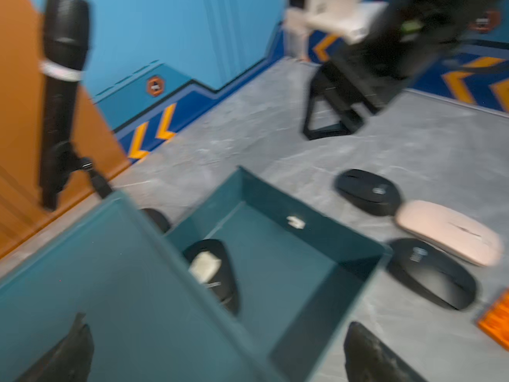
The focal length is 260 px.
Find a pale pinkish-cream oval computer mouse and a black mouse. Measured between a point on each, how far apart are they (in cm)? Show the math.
Pale pinkish-cream oval computer mouse: at (440, 225), depth ≈ 34.4 cm
Black mouse: at (422, 267), depth ≈ 31.4 cm
Gap across the image ≈ 6.4 cm
Depth gap = 34.4 - 31.4 = 3.0 cm
Total distance = sqrt(gap across the image^2 + depth gap^2) = sqrt(6.4^2 + 3.0^2) = 7.1 cm
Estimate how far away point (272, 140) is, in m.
0.558
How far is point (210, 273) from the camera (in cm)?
19.2
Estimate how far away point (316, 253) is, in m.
0.308
